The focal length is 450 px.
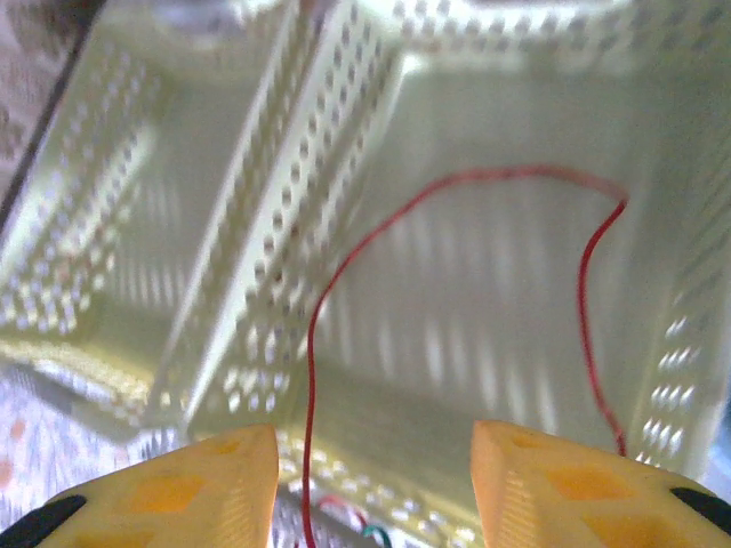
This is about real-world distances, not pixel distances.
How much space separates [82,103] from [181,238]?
13.3 centimetres

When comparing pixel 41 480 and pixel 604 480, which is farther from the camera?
pixel 41 480

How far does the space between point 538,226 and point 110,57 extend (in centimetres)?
37.0

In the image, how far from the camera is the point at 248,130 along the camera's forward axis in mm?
254

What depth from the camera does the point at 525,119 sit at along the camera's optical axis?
0.893 feet

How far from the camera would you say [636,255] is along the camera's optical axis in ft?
0.748

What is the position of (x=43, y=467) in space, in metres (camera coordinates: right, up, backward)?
(-0.283, -0.169, -0.384)

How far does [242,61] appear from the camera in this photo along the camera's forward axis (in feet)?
1.184

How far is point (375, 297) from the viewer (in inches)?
11.30

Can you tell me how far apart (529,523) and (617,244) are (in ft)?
0.686

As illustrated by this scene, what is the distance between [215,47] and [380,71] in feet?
0.485

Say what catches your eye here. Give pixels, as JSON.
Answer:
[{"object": "red cable", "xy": [504, 175]}]

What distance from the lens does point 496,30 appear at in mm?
256

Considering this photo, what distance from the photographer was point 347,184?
30.4 cm

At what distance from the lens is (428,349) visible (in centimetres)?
26.4

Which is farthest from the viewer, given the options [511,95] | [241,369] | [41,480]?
[41,480]

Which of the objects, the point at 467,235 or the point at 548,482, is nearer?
the point at 548,482

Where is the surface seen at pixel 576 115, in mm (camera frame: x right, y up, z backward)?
(122, 93, -259)
